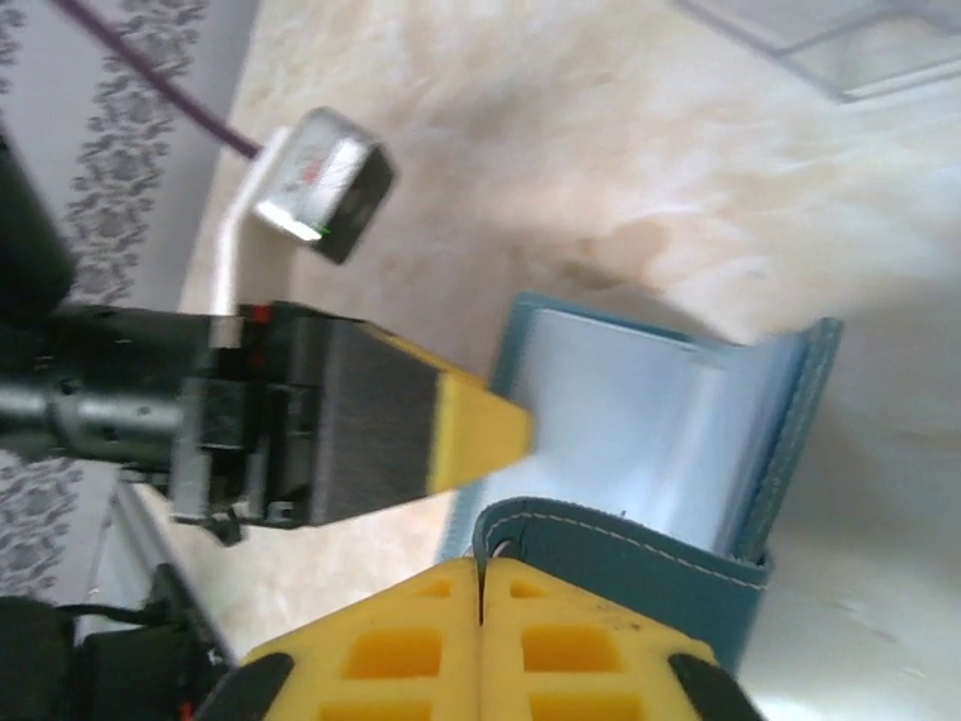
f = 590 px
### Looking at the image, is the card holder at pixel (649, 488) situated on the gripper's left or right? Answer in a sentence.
Aligning the TCP with the card holder requires a shift to the right.

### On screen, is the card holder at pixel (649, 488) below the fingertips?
No.

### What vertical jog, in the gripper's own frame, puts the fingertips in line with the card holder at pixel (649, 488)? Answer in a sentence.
The up/down move of the end effector in its own frame that lines it up with the card holder at pixel (649, 488) is 4.1cm down.

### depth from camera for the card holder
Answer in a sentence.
From where the picture was taken, the card holder is about 18.2cm away.

